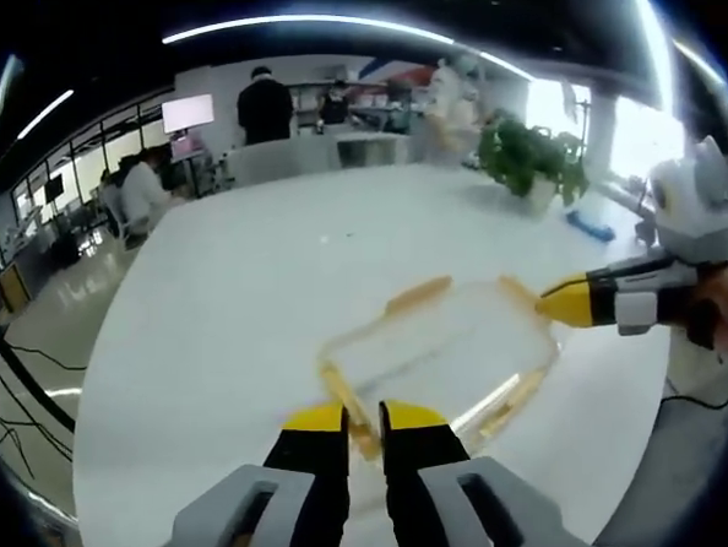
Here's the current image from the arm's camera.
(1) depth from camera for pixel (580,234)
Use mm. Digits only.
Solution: 553
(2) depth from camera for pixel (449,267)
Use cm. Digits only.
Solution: 42.0
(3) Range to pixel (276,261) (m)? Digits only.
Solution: 0.449
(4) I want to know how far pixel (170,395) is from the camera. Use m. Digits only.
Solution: 0.213
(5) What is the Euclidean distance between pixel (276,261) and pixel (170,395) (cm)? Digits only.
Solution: 29.2
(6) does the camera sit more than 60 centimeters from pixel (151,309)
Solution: nope
